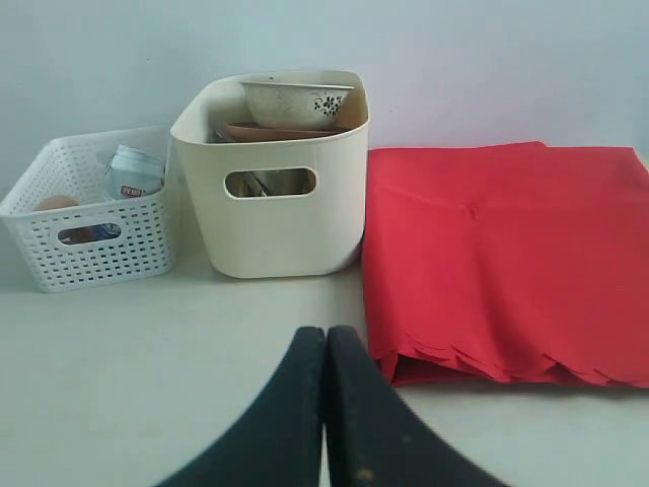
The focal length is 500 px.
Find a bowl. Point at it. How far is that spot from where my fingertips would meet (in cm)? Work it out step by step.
Where the fingertips would meet: pixel (328, 364), depth ≈ 12.0 cm
Bowl: pixel (278, 106), depth ≈ 51.6 cm
Ahead = object depth − fingertip depth = 51.6 − 12.0 = 39.6 cm
Right of the fingertips ≈ -4.7 cm
Down from the fingertips ≈ -15.5 cm
Total distance = √(ahead² + right² + down²) = √(39.6² + (-4.7)² + (-15.5)²) = 42.8 cm
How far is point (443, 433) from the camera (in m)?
0.33
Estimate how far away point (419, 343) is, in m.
0.35
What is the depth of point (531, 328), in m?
0.38
